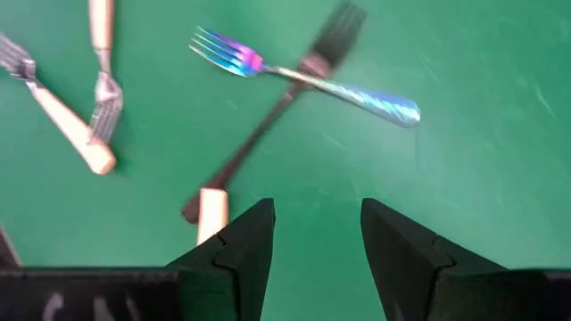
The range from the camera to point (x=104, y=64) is 27.1 centimeters.
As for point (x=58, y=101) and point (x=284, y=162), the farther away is point (x=58, y=101).
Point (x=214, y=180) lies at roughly 23.6 centimeters from the camera.
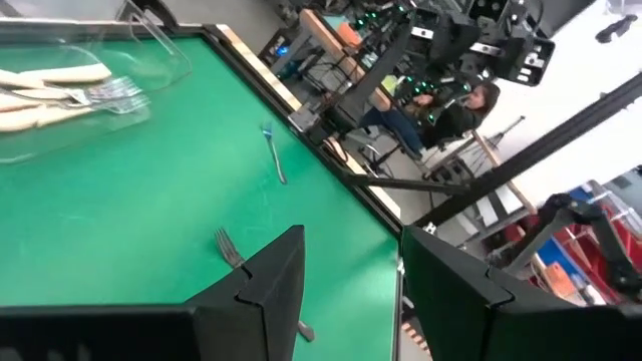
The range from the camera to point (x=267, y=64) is 260.2 centimeters.
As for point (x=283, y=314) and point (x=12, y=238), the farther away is point (x=12, y=238).
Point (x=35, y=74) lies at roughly 37.9 centimeters from the camera.
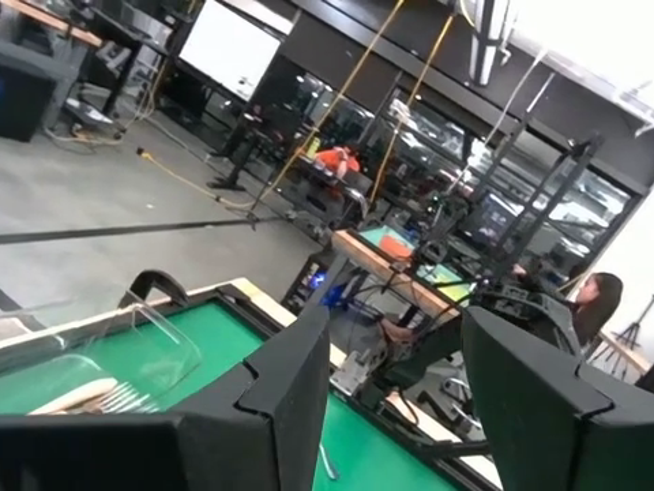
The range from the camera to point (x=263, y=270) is 333.2 centimeters.
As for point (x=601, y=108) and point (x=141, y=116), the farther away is point (x=141, y=116).
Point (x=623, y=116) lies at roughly 429.3 centimeters from the camera.
